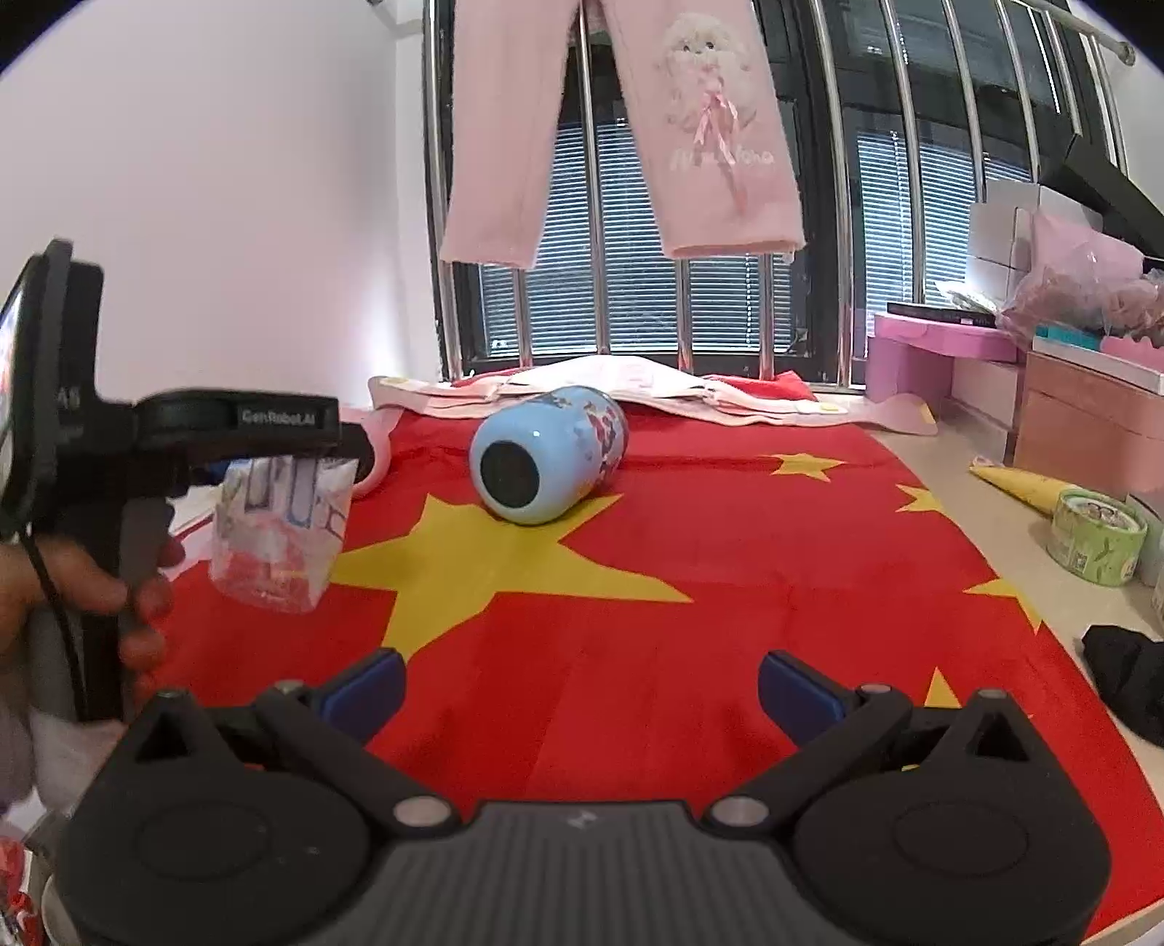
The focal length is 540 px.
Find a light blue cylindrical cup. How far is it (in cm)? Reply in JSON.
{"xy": [543, 451], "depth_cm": 33.8}
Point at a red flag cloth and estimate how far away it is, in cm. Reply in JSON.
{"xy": [583, 661], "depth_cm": 22.9}
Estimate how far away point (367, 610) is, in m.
0.277
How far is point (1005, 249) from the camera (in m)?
0.510
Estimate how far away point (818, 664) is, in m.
0.215
